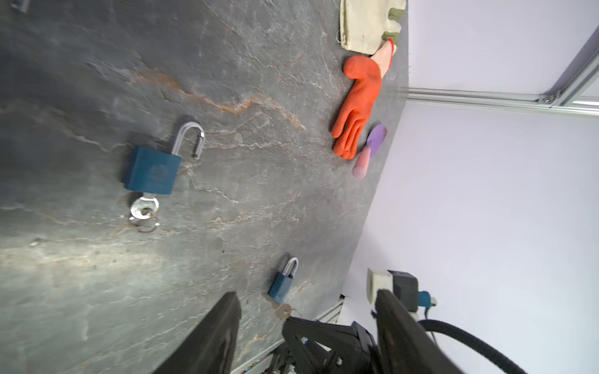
keeping the gripper still, which horizontal direction in the frame should the orange glove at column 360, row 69 go to line up with it? Answer: left
Horizontally speaking, would a leftward step take the gripper toward the blue padlock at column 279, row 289? Answer: Yes.
If the robot picked up the blue padlock and carried it over to the orange glove, would it move up or down in the image? Answer: up
